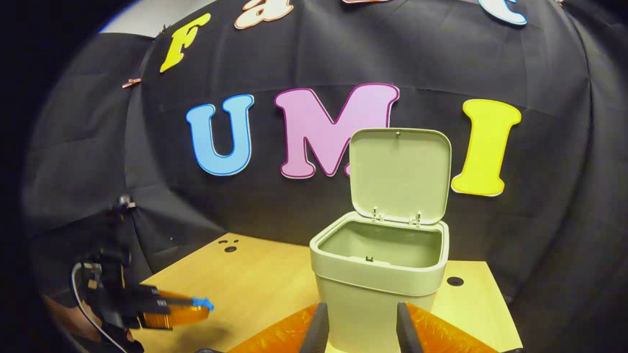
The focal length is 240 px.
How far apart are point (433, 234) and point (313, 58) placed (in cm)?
61.6

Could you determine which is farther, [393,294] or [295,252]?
[295,252]

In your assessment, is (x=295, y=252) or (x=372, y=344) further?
(x=295, y=252)

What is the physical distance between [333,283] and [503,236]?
60.4 cm

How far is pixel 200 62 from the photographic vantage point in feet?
2.247

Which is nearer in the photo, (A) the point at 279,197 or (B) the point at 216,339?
(B) the point at 216,339

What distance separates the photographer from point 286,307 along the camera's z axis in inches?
19.90

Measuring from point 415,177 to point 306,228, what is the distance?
0.502 meters

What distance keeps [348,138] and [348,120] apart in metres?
0.057

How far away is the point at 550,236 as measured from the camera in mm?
428

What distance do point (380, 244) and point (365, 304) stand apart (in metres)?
0.218

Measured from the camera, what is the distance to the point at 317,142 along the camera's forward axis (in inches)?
26.37

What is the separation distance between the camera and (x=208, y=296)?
0.542m

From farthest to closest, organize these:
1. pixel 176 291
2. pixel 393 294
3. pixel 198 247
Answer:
pixel 198 247 > pixel 176 291 > pixel 393 294

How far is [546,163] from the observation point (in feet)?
1.327

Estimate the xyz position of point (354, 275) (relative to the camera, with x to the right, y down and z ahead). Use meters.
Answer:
(0.048, 0.145, 0.272)

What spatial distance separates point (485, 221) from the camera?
1.768 ft

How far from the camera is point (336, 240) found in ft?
1.401

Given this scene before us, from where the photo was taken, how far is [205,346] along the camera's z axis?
0.345 m

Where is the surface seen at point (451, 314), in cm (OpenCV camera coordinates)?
(31.5, 37.2, 38.9)

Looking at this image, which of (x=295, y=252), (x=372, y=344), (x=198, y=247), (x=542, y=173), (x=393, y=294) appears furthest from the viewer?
(x=198, y=247)

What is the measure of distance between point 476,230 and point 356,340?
1.703ft

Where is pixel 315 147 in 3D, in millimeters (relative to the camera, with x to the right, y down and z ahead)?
(1, -97, 677)
